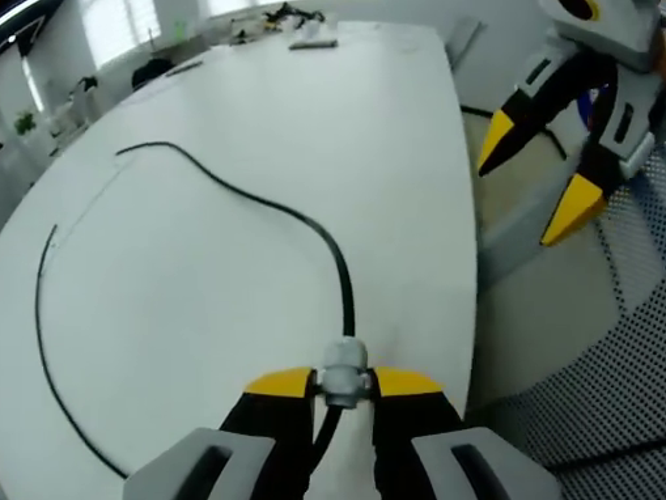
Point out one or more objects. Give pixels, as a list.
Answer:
- grey cable gland (346,365)

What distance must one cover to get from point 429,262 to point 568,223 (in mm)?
136

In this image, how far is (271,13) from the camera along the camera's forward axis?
109.4cm

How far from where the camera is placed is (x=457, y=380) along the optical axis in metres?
0.174

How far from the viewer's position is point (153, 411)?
0.166 m

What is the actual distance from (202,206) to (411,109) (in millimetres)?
369

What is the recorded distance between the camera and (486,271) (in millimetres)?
229

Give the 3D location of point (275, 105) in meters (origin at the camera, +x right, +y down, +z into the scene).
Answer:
(-0.109, -0.269, 0.461)

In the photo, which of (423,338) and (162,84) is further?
(162,84)

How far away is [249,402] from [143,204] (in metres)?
0.359

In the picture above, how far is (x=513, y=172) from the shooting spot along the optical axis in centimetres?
150.5

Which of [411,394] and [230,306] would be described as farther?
[230,306]

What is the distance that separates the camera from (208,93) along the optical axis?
56.9 centimetres

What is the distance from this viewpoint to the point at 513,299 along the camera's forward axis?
0.644 feet

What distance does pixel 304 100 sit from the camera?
465 millimetres

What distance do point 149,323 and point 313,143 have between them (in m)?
0.303

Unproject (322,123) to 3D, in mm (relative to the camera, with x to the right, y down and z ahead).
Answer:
(-17, -196, 400)

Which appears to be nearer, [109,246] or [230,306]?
[230,306]
